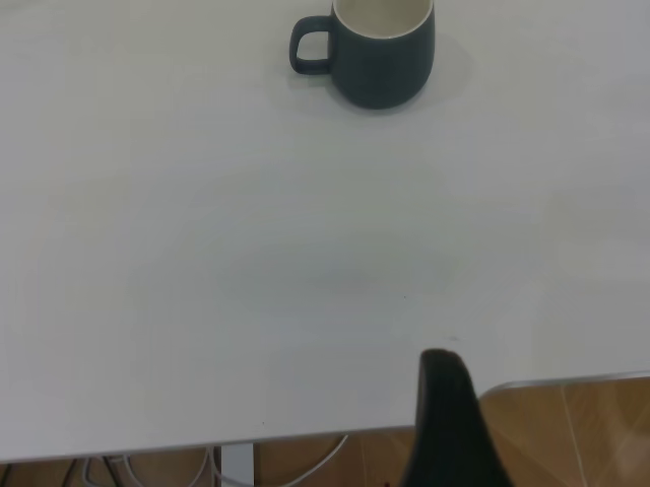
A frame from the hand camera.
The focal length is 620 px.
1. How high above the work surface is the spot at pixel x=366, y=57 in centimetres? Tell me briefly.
Relative to the work surface, the height of the spot at pixel x=366, y=57 is 5.9 cm.
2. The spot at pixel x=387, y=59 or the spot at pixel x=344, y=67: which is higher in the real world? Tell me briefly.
The one that's higher is the spot at pixel x=387, y=59.
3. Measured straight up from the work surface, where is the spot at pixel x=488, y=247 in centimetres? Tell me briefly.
Measured up from the work surface, the spot at pixel x=488, y=247 is at 0.0 cm.
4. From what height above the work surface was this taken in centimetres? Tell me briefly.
The lens's height over the work surface is 45.2 cm.
